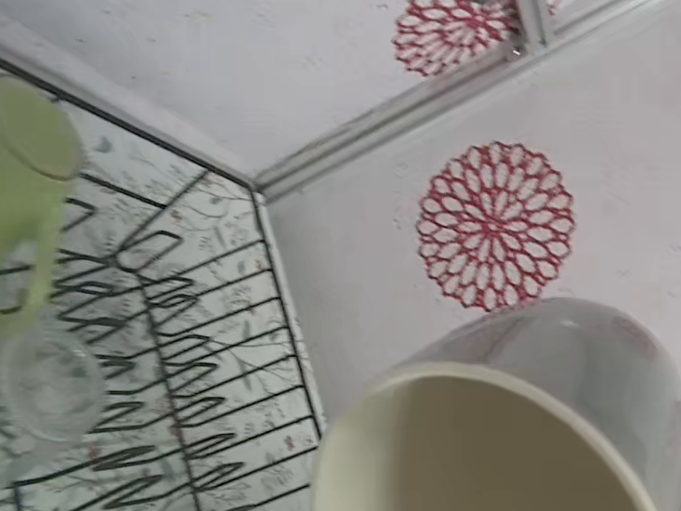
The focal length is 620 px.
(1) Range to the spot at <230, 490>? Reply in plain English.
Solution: Relative to the camera, the spot at <230, 490> sits at a depth of 54.9 cm.
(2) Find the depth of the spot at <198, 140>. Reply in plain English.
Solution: From the viewpoint of this photo, the spot at <198, 140> is 75.6 cm away.
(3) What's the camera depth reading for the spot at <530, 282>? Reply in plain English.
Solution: The range from the camera to the spot at <530, 282> is 75.6 cm.
